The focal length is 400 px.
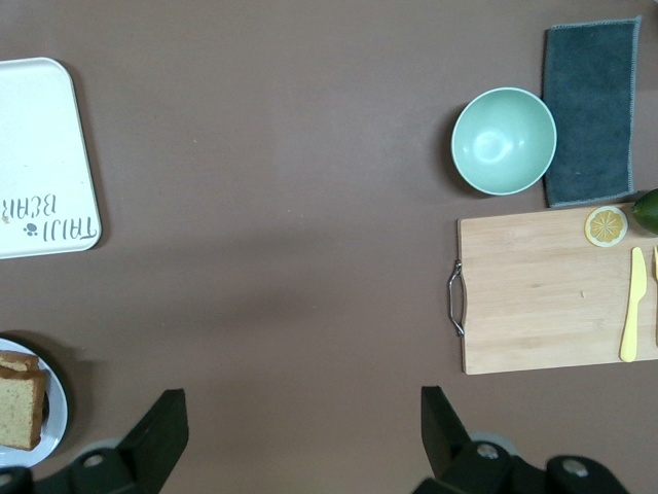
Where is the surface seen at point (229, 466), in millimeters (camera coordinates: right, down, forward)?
(-164, 352, 637)

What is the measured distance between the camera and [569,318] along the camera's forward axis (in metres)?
0.581

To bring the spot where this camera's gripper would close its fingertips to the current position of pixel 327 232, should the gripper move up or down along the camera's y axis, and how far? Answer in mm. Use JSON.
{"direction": "up", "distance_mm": 84}

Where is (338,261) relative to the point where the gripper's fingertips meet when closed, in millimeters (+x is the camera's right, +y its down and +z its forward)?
(21, -40, 418)

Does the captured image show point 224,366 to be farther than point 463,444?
Yes

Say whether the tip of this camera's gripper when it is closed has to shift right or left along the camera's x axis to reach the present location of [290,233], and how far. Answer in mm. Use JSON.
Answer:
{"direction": "left", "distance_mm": 48}

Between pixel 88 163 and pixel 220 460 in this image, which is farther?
pixel 220 460

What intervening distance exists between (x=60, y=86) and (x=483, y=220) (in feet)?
2.027

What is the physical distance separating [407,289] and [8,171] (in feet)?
1.964

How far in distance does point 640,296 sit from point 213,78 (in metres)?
0.683

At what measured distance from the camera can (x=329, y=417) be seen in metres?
0.621

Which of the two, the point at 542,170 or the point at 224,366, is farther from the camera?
the point at 224,366

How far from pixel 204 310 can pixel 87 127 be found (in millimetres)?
307

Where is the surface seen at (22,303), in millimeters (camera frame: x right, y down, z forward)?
(-470, 83, 599)

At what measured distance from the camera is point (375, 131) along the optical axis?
0.552m

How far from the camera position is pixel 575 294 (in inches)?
22.65

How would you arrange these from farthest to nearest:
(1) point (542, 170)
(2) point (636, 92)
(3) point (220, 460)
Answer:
(3) point (220, 460), (2) point (636, 92), (1) point (542, 170)

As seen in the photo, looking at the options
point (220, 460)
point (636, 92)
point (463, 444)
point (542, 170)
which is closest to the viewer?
point (463, 444)

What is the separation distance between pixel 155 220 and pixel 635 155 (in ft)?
2.263

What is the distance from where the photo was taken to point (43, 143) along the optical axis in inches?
21.90

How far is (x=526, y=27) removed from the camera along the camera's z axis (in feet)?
1.738

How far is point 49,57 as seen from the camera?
21.32 inches

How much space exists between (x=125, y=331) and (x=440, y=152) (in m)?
0.537

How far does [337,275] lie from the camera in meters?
0.585

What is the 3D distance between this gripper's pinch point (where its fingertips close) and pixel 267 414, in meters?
0.507

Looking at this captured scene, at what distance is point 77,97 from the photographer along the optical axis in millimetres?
549

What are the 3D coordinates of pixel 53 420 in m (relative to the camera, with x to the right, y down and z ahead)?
(-0.422, 0.261, 0.600)
